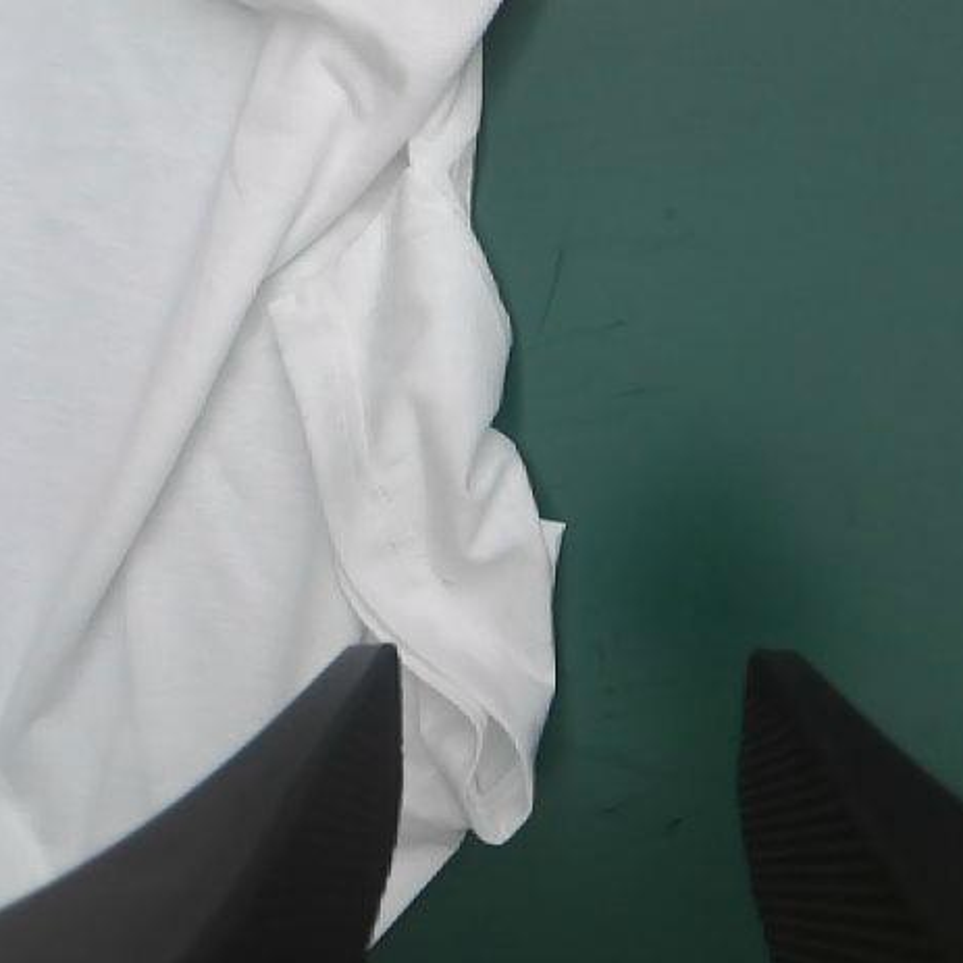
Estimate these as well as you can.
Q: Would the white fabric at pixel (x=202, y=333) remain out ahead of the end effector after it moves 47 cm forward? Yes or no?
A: No
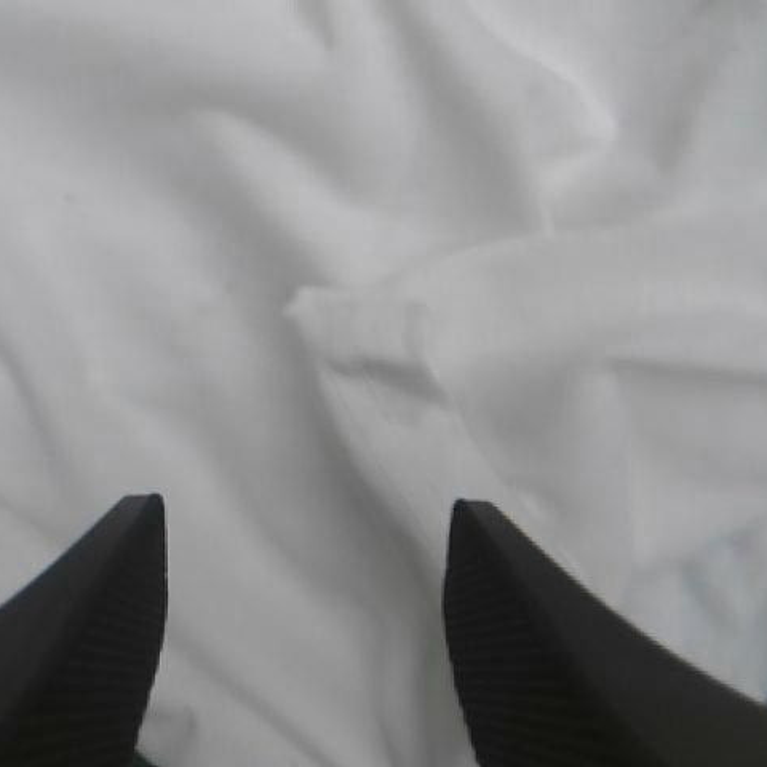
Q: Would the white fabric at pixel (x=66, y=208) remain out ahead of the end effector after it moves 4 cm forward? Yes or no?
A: Yes
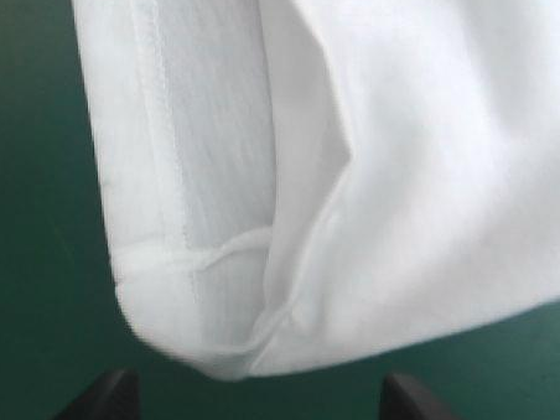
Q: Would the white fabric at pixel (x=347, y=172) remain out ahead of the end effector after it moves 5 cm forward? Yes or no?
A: No
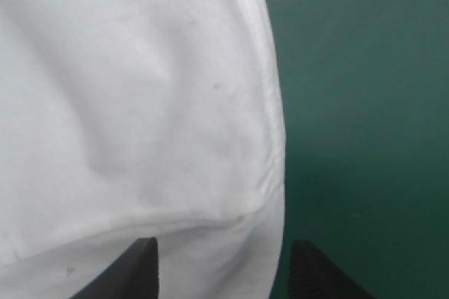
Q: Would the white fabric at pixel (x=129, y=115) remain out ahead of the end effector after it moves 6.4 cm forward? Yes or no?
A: No
